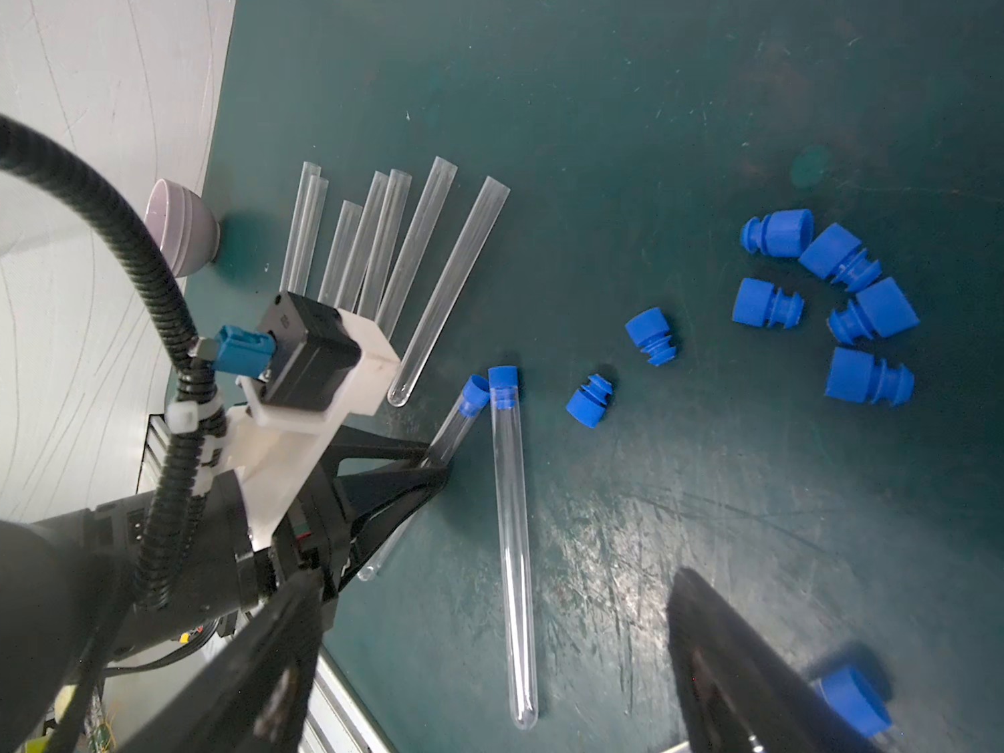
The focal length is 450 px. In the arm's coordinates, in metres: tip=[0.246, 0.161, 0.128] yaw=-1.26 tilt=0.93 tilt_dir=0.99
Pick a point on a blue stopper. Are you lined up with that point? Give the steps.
Blue stopper: at (763, 307)
Where the gripper would land, going straight down: (681, 526)
Gap right in the image ≈ 0.040 m
Gap up in the image ≈ 0.076 m
Image right, in the arm's axes = (cos(yaw), sin(yaw)) = (cos(-1.26), sin(-1.26)) = (0.306, -0.952)
Image up, in the arm's axes = (-sin(yaw), cos(yaw)) = (0.952, 0.306)
Move = gap right * image right + gap up * image up = 0.040 * (0.306, -0.952) + 0.076 * (0.952, 0.306) = (0.085, -0.015) m
New position = tip + move = (0.246, 0.161) + (0.085, -0.015) = (0.331, 0.146) m
Distance to move = sqrt(0.085^2 + (-0.015)^2) = 0.086 m
Lined up (within 0.02 m)? 0.086 >= 0.02, so no
